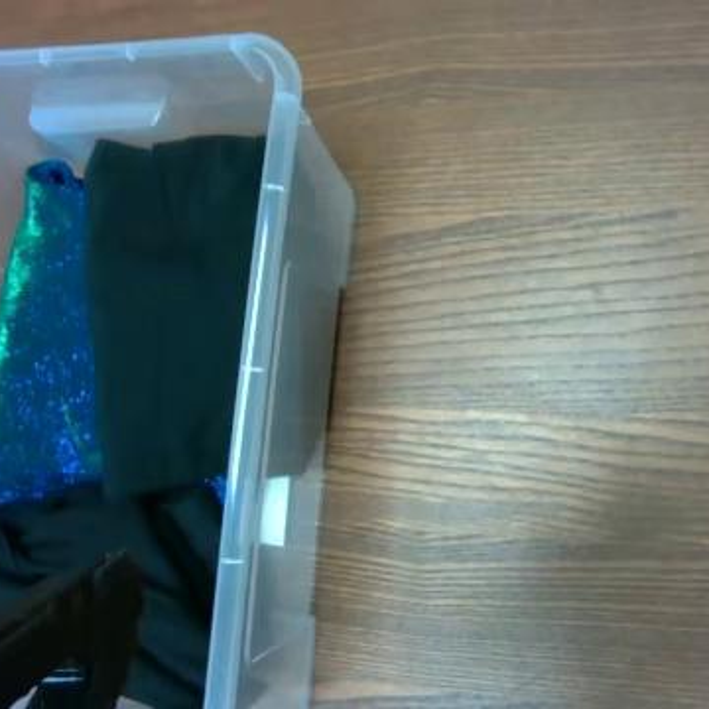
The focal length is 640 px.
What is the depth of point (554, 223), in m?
0.393
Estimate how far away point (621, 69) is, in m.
0.396
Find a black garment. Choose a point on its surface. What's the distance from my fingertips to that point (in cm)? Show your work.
Where the fingertips would meet: pixel (434, 586), depth: about 9.5 cm
Black garment: pixel (172, 193), depth: about 36.2 cm
Forward = object depth - fingertip depth = 36.2 - 9.5 = 26.7 cm
Right of the fingertips: about -14.9 cm
Down from the fingertips: about -12.4 cm
Distance = sqrt(forward^2 + right^2 + down^2) = sqrt(26.7^2 + (-14.9)^2 + (-12.4)^2) = 33.0 cm
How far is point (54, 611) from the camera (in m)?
0.075
